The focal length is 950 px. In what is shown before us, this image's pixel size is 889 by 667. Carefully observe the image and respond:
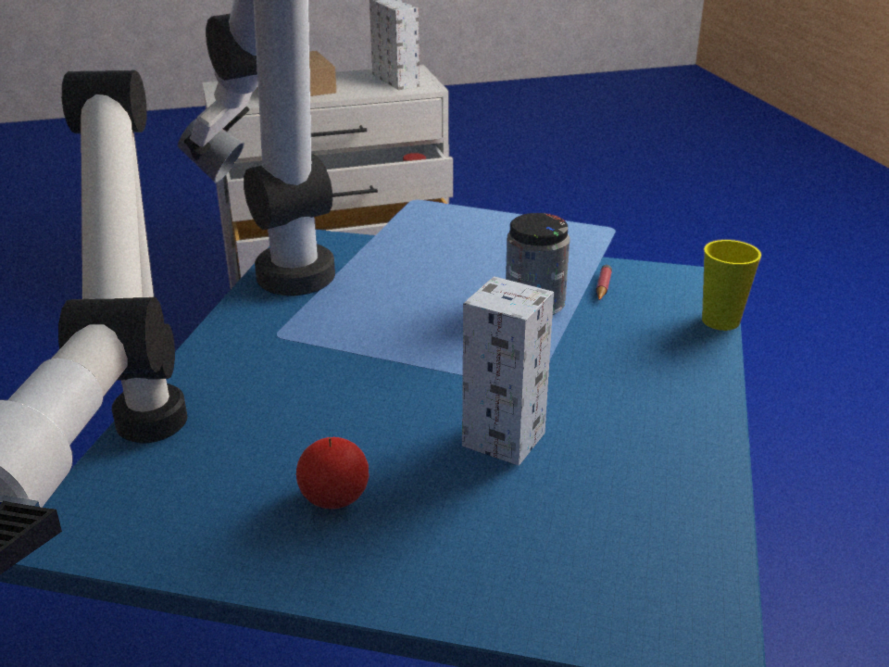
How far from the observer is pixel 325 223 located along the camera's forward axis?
2.682 metres

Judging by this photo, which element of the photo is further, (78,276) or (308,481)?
(78,276)

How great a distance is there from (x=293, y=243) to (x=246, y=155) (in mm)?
1172

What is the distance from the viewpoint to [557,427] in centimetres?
111.1

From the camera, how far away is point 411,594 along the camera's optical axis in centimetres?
88.9

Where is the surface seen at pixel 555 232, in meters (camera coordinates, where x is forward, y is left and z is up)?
(1.271, -0.149, 0.135)

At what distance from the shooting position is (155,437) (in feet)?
3.552

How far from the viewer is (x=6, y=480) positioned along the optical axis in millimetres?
599

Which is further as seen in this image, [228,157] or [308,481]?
[228,157]

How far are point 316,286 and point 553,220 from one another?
1.180 feet

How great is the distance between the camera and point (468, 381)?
1.030 meters

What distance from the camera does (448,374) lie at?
1.208 metres

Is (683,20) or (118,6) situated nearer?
(118,6)

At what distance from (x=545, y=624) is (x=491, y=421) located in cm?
25.1

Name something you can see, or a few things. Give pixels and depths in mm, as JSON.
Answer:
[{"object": "box", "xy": [506, 368], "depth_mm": 995}, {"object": "jar", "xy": [539, 254], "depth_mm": 1271}]

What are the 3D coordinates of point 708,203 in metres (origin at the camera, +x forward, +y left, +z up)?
(3.501, -0.979, 0.482)

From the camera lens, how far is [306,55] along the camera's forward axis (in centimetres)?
123.1

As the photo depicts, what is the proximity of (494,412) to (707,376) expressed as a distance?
0.328 metres
